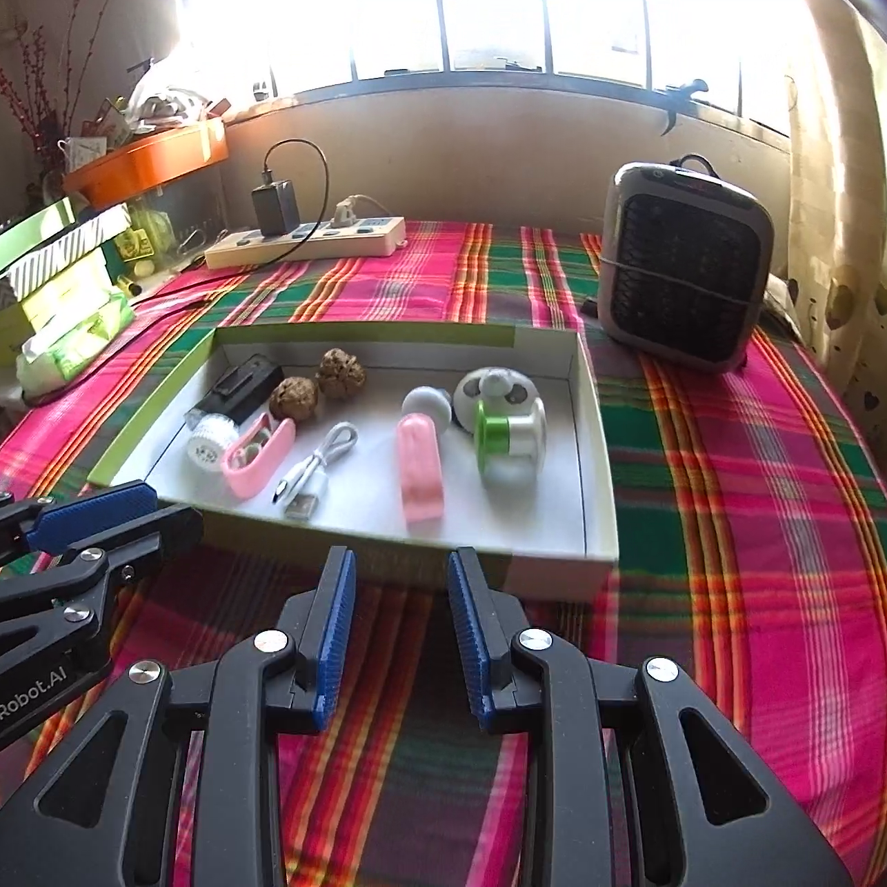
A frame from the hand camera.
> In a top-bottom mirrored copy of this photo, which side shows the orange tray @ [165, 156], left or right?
left
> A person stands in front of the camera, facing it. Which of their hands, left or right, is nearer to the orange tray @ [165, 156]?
right
